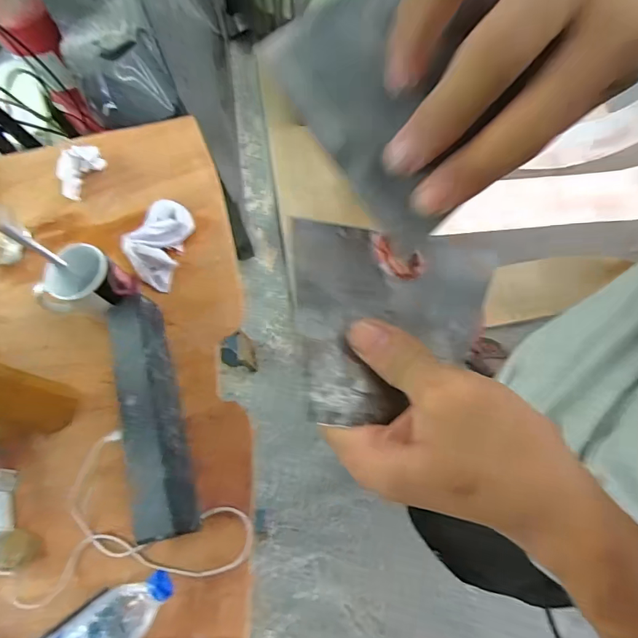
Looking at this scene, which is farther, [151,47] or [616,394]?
[151,47]

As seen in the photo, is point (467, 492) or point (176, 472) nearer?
point (467, 492)

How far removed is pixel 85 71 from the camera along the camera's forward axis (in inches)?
35.42

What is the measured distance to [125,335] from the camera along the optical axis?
56.7 centimetres

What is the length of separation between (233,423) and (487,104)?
0.497 metres

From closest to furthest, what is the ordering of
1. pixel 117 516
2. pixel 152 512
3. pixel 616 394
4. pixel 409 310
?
pixel 409 310
pixel 616 394
pixel 152 512
pixel 117 516

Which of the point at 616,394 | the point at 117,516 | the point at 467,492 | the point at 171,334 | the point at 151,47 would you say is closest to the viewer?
the point at 467,492

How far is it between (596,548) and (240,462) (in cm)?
43.6

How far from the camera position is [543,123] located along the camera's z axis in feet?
0.504

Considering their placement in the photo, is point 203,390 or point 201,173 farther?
point 201,173

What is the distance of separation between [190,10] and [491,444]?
61.46 inches

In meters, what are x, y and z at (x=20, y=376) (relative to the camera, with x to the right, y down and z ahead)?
(-0.356, 0.069, 0.514)

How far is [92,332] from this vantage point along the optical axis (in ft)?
2.093

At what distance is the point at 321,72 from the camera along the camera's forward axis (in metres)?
0.172

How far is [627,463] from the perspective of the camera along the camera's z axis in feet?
1.029

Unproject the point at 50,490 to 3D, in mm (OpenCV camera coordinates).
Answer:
(-352, 224, 564)

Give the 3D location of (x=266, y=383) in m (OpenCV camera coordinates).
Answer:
(-0.160, 0.196, 1.312)

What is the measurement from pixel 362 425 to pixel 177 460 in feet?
1.258

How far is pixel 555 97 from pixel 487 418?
0.390 feet

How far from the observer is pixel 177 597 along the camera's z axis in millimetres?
494

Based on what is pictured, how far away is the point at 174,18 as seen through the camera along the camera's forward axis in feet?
3.952

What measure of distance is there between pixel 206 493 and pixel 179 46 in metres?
1.235

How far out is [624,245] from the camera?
105.4 centimetres
